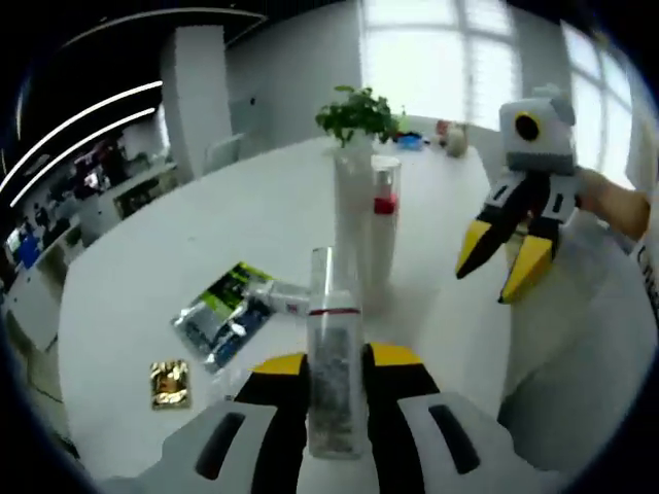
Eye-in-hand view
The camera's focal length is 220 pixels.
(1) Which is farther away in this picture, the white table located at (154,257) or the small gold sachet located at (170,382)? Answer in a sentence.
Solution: The white table is further.
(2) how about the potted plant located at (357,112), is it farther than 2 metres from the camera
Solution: no
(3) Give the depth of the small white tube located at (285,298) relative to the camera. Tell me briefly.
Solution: Maybe 0.245 metres.
